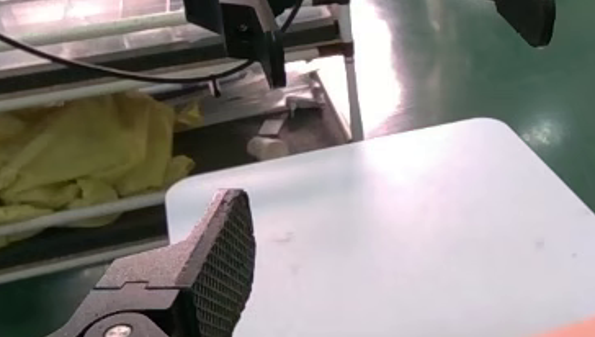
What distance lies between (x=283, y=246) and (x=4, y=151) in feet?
2.84

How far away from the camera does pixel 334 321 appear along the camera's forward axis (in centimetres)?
84.0

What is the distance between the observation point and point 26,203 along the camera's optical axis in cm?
158.9

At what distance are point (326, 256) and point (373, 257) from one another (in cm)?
6.3

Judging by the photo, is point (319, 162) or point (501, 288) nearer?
point (501, 288)

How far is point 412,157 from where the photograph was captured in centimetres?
111.3

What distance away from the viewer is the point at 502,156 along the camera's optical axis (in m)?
1.08

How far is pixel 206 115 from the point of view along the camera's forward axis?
187.9cm

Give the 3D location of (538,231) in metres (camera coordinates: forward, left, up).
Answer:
(0.918, -0.323, -0.085)

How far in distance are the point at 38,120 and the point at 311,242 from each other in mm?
885

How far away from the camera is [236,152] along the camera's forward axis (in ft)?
5.74

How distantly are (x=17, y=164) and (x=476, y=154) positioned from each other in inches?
37.82

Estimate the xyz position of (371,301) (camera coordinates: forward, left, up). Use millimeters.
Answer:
(858, -92, -160)

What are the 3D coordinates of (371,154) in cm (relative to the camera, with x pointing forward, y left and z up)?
(113.5, -12.1, 2.2)

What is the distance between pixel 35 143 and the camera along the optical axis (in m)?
1.58

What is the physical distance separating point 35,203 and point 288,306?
89.0 centimetres

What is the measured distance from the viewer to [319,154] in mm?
1156

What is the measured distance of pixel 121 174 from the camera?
5.313 ft

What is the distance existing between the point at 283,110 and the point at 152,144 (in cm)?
37.3
